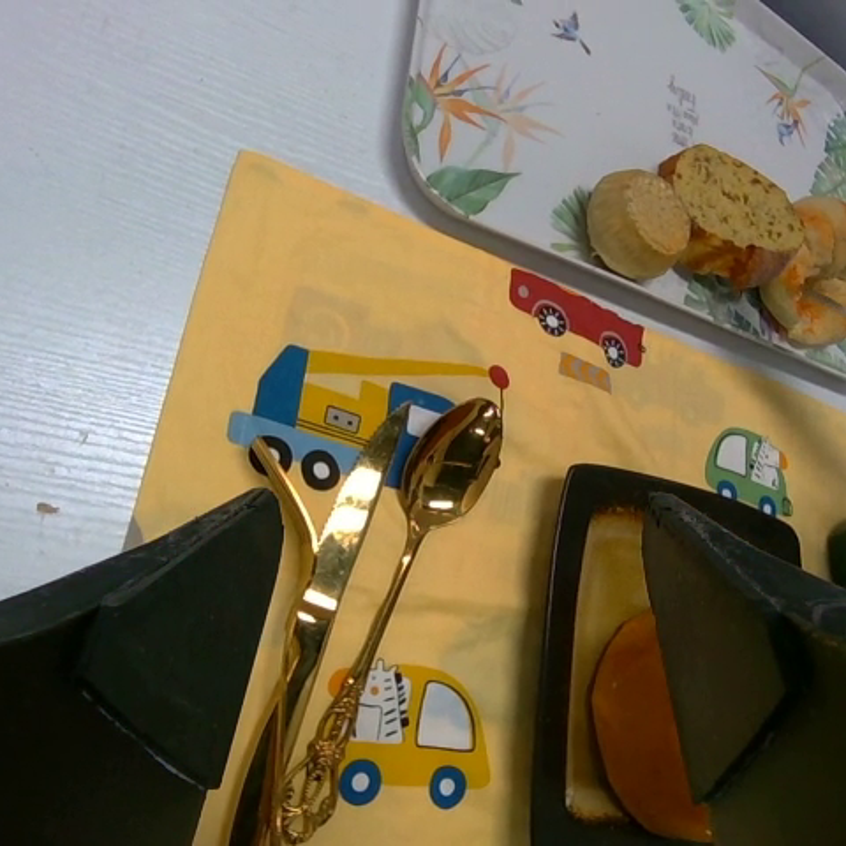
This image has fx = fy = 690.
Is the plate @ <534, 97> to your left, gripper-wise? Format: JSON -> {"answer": false}
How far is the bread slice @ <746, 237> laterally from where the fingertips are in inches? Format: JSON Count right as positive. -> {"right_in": 6.8}
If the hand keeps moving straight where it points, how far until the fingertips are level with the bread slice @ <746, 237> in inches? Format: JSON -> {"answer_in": 11.8}
